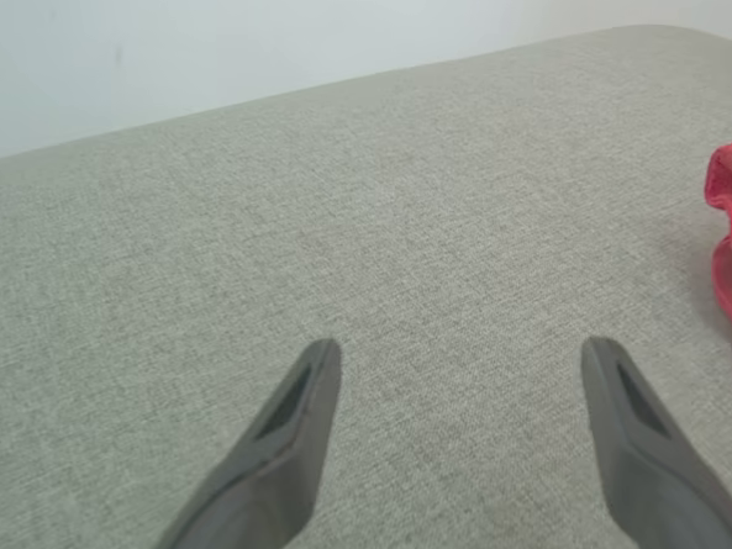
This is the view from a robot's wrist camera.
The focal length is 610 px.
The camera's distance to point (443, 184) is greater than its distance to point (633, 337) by 7.9 centimetres.
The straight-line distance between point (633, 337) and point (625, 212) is 7.8 centimetres.
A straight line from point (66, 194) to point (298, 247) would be 11.2 centimetres long.
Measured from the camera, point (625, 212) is 24.8 centimetres away.
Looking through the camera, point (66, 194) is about 27.7 centimetres away.
